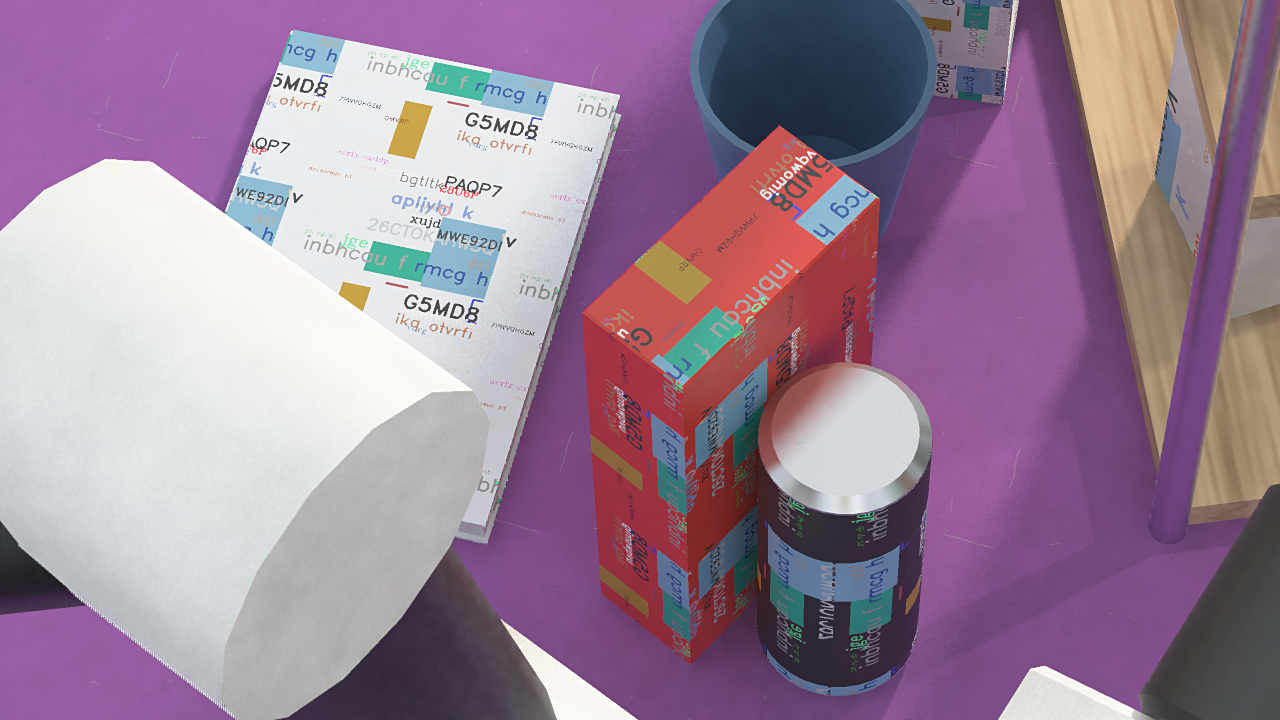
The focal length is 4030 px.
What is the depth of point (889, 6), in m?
1.365
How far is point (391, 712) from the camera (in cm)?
97.7
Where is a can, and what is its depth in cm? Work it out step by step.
Location: (841, 527)
Endpoints: (758, 528), (925, 530)
Apparent span = √((925 − 758)² + (530 − 528)²) = 167 px
Physical span ≈ 5.2 cm
Distance = focal length × physical span / apparent span = 4030 × 5.2 / 167 = 125.5 cm
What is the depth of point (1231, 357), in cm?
137.2
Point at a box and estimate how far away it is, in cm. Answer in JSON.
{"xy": [714, 377], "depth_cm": 118.8}
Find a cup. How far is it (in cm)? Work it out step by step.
Location: (817, 84)
Endpoints: (691, 52), (919, 130)
Apparent span = √((919 − 691)² + (130 − 52)²) = 241 px
Physical span ≈ 8.2 cm
Distance = focal length × physical span / apparent span = 4030 × 8.2 / 241 = 137.1 cm
